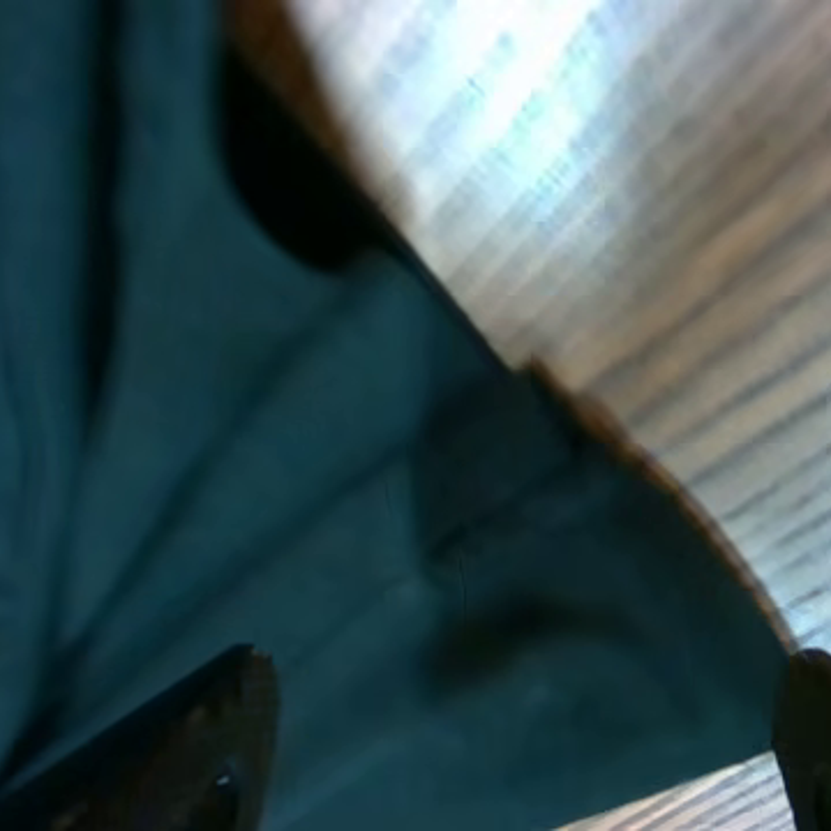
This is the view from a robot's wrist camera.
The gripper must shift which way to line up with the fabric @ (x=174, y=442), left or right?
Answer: Left.
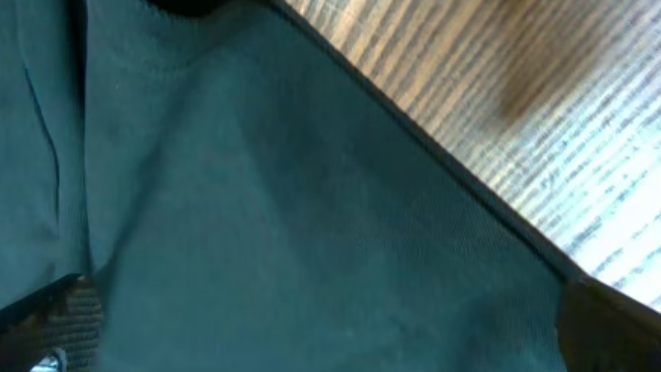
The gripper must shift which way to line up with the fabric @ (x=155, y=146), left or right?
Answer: Left.
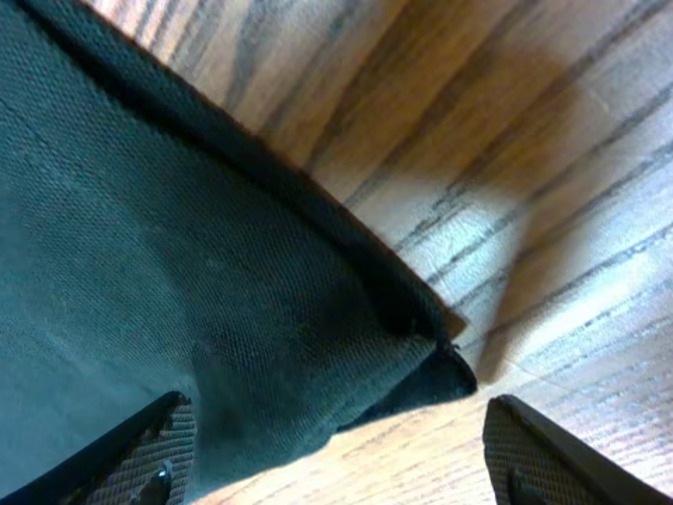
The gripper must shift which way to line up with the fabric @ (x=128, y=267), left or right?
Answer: Left.
